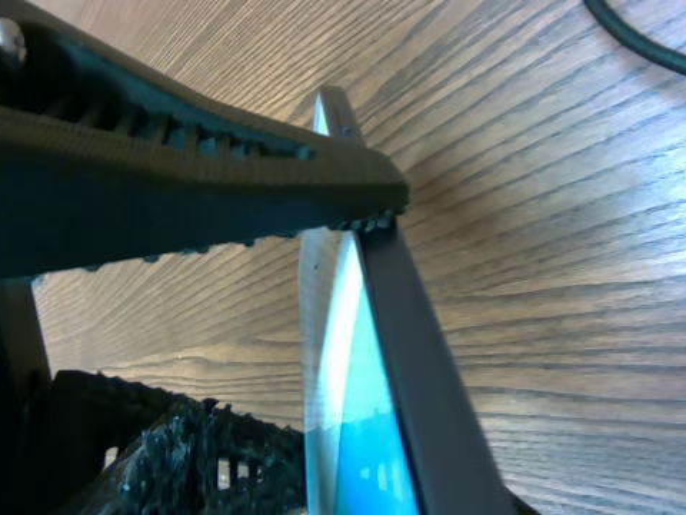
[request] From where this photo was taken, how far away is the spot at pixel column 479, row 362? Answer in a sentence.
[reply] From the lens, the spot at pixel column 479, row 362 is about 18.5 cm away.
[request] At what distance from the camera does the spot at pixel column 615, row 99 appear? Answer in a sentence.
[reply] The camera's distance to the spot at pixel column 615, row 99 comes out to 15.7 cm.
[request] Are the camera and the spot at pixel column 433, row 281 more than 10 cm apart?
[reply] Yes
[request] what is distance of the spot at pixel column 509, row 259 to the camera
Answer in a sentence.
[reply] In camera coordinates, the spot at pixel column 509, row 259 has a depth of 17.8 cm.
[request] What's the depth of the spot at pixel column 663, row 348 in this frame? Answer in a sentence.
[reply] The spot at pixel column 663, row 348 sits 14.8 cm from the camera.
